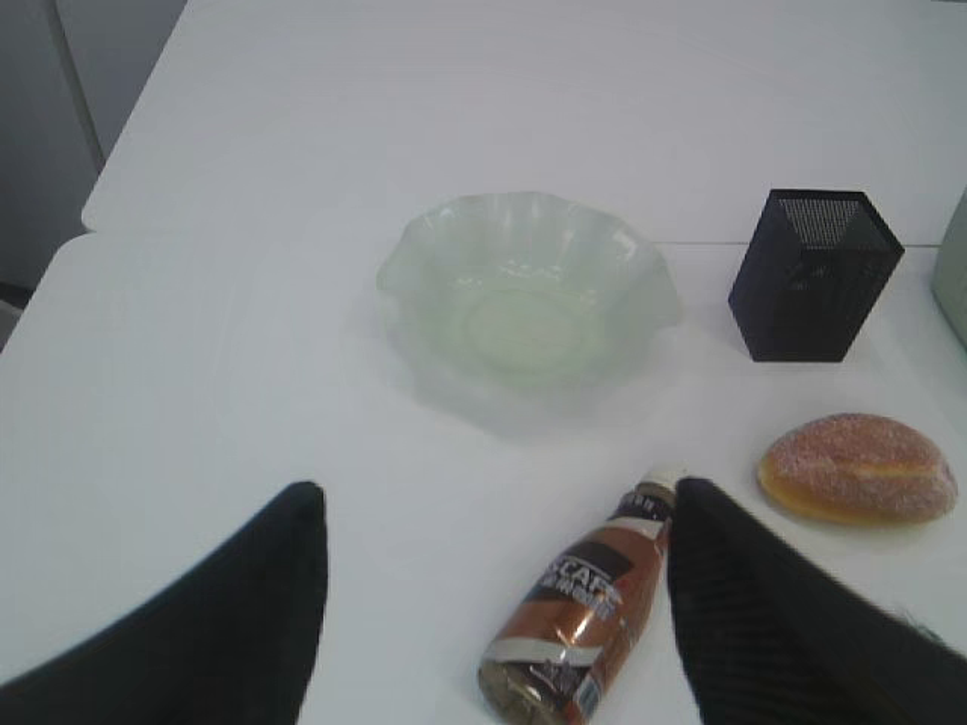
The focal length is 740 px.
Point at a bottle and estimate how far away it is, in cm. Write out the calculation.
Position in the image: (555, 657)
Edges: (546, 568), (643, 628)
Apparent size = sqrt((643 - 546)**2 + (628 - 568)**2) = 114 px
Physical size ~ 5.5 cm
Distance from the camera = focal length * physical size / apparent size = 740 * 5.5 / 114 = 35.7 cm
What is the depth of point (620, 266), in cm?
58.4
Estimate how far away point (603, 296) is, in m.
0.590
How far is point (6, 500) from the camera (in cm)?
44.3
